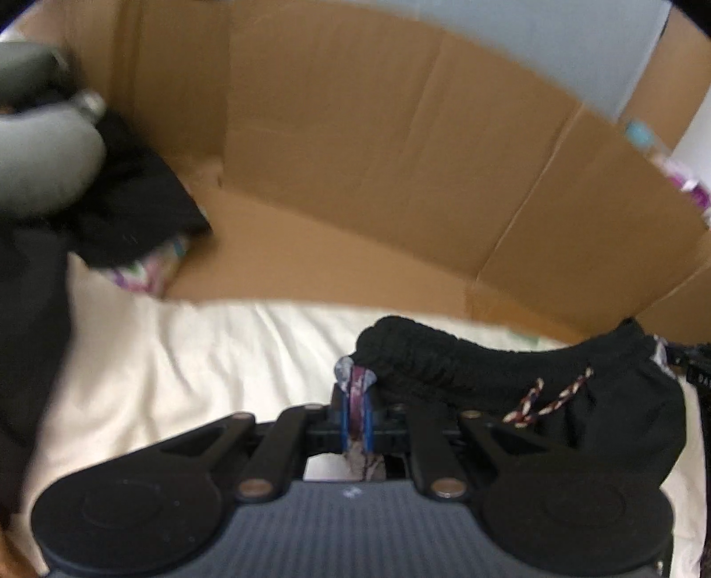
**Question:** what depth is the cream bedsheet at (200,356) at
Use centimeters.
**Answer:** roughly 20.9 centimeters

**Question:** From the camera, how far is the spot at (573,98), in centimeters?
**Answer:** roughly 16.7 centimeters

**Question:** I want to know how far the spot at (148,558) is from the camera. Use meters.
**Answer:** roughly 0.034 meters

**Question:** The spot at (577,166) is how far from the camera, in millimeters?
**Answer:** roughly 203 millimeters

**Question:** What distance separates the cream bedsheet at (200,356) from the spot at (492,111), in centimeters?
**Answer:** roughly 27.8 centimeters

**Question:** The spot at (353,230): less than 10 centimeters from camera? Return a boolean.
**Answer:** false

